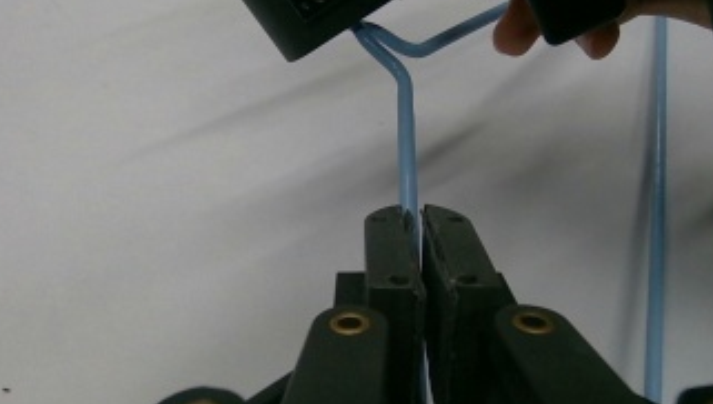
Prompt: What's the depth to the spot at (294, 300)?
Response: Roughly 15.7 cm.

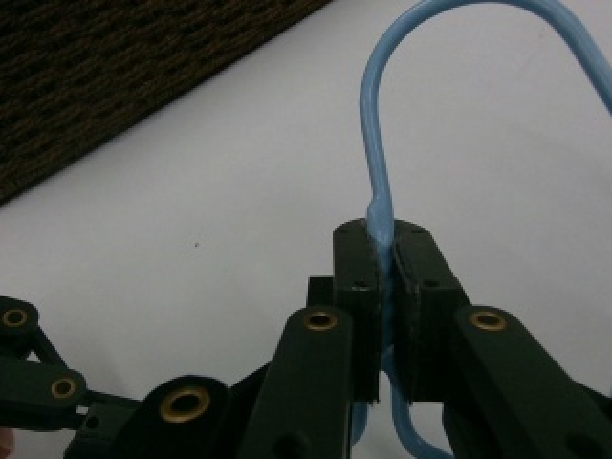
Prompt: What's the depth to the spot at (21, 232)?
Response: Roughly 26.7 cm.

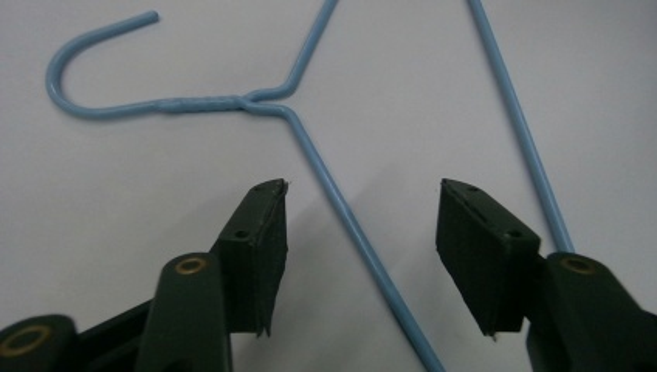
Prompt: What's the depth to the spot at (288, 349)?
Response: Roughly 11.0 cm.

